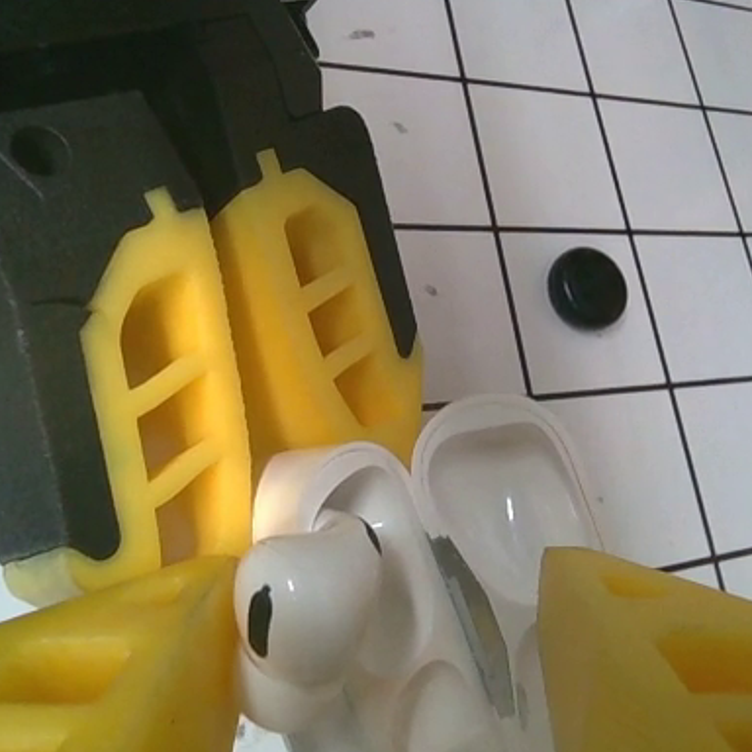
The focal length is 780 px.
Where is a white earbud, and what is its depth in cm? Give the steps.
Pixel: (306, 588)
Endpoints: (308, 533), (308, 719)
Span in the image = 719 - 533 = 186 px
Real span ~ 2.0 cm
Depth = focal length * real span / span in the image = 780 * 2.0 / 186 = 8.4 cm
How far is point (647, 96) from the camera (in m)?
0.537
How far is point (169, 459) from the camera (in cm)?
9.3
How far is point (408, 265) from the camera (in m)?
0.416
